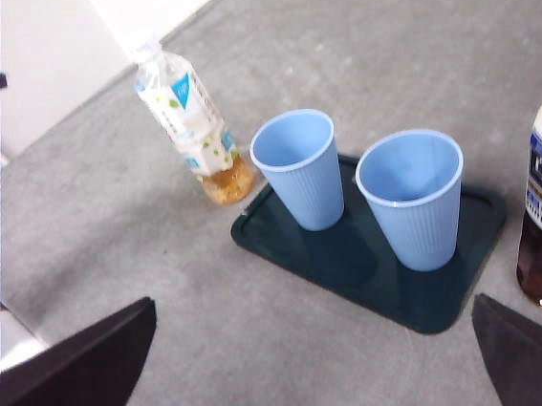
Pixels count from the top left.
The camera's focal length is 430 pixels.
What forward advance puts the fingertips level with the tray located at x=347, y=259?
10.9 inches forward.
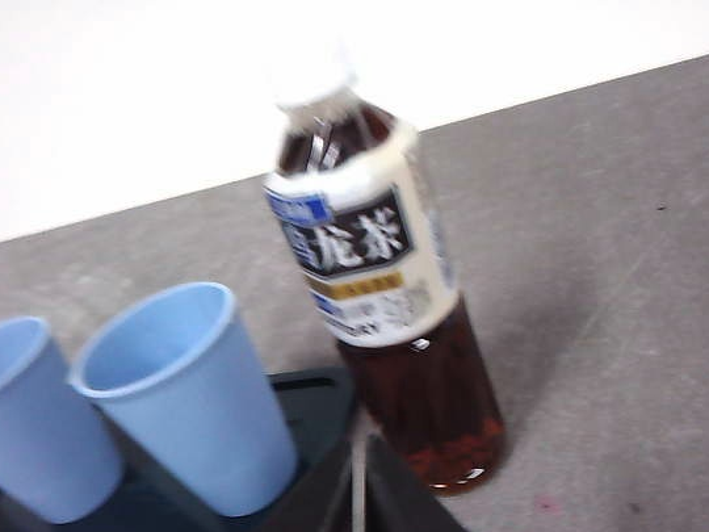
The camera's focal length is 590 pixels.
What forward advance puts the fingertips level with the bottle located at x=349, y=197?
3.2 inches forward.
